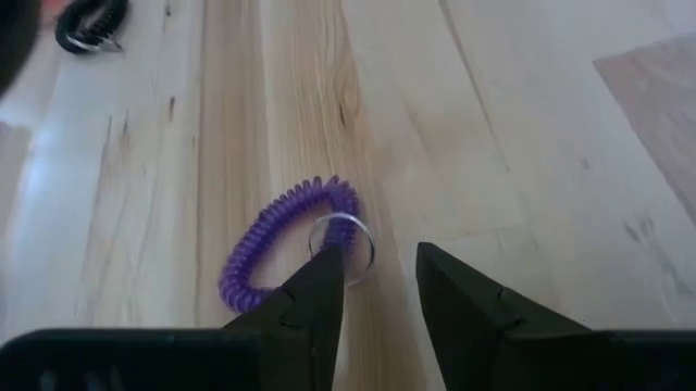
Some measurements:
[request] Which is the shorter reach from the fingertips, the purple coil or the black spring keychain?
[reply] purple coil
